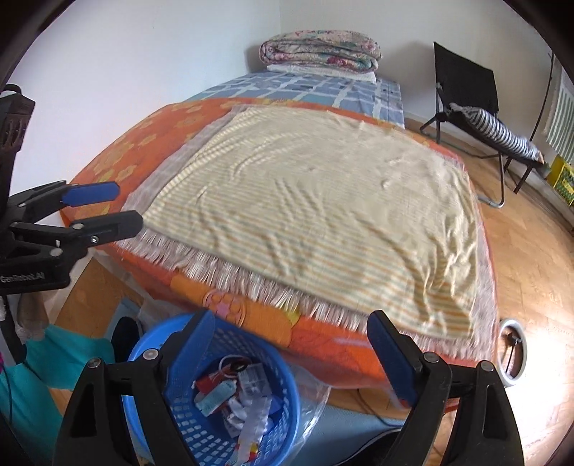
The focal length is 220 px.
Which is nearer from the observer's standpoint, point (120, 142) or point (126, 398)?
point (126, 398)

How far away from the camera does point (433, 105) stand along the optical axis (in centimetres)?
119.3

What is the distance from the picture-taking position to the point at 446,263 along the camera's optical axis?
24.7 centimetres

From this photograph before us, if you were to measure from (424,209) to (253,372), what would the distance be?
0.462 metres

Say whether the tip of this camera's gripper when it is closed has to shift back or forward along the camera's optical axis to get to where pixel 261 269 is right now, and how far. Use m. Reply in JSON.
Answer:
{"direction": "forward", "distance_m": 0.126}

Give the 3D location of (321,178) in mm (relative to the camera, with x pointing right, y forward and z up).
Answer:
(54, 342, 116)

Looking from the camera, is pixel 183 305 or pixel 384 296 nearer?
pixel 384 296

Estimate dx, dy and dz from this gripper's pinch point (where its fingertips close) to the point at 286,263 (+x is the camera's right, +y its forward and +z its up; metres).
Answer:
(-0.003, 0.129, 0.021)

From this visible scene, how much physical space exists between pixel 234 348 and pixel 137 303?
1.256ft

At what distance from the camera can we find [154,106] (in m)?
0.703

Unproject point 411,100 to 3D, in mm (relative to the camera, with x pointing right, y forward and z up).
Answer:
(985, 1265, 1199)

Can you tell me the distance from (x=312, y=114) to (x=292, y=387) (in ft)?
1.899

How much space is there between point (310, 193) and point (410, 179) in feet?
0.679

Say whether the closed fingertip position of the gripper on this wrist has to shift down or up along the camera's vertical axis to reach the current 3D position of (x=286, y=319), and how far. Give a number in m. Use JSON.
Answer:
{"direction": "down", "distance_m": 0.038}

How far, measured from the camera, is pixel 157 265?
0.262 metres

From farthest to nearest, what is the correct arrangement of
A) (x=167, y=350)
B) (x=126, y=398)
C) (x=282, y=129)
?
(x=282, y=129) > (x=126, y=398) > (x=167, y=350)

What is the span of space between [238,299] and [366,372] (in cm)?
16.2

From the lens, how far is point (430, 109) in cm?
123.1

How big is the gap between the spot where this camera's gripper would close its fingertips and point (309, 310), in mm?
110

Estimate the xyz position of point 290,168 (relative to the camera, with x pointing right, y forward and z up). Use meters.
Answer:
(0.003, 0.357, 0.138)

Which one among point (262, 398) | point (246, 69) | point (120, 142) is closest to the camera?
point (262, 398)

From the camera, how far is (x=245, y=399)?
0.370m

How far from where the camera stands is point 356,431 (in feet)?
1.191

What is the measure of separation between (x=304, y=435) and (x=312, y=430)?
2.5cm

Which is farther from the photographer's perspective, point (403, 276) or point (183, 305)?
point (183, 305)

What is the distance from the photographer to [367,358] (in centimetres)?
20.3

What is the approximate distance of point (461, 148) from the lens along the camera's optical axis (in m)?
1.172
